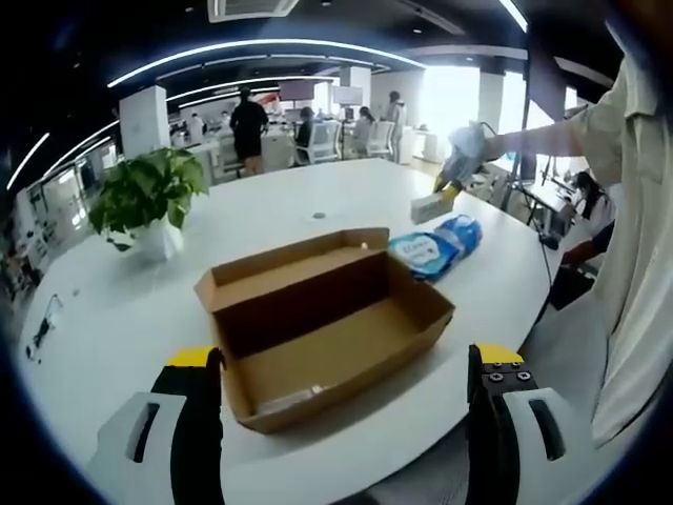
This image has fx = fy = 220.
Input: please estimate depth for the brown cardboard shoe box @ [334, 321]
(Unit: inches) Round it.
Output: 14 inches.
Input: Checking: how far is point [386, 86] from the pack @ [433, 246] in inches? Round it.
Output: 263 inches.
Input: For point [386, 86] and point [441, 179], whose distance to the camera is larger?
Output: Point [386, 86].
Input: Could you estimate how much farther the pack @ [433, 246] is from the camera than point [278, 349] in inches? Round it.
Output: 7 inches.
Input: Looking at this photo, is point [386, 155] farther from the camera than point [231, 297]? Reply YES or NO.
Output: YES.
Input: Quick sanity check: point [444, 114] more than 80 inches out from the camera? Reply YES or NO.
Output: YES.
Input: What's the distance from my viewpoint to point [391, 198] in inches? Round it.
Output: 31 inches.
